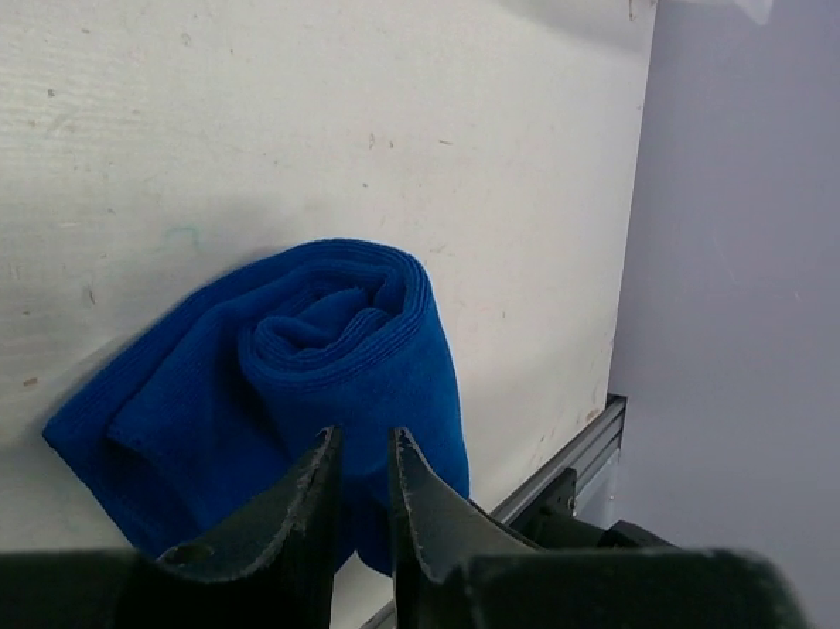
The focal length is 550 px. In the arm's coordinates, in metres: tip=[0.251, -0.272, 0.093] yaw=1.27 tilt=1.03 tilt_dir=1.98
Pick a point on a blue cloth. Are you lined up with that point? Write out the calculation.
Blue cloth: pixel (317, 337)
Where the gripper would land, going straight down: (270, 400)
Gap right in the image ≈ 0.019 m
Gap up in the image ≈ 0.016 m
Image right, in the arm's axes = (cos(yaw), sin(yaw)) = (cos(1.27), sin(1.27)) = (0.296, 0.955)
Image up, in the arm's axes = (-sin(yaw), cos(yaw)) = (-0.955, 0.296)
Move = gap right × image right + gap up × image up = 0.019 × (0.296, 0.955) + 0.016 × (-0.955, 0.296) = (-0.010, 0.023) m
Target = tip + move = (0.251, -0.272) + (-0.010, 0.023) = (0.241, -0.249) m
Distance to move = √((-0.010)² + 0.023²) = 0.025 m
Lined up (within 0.02 m)? 0.025 ≥ 0.02, so no
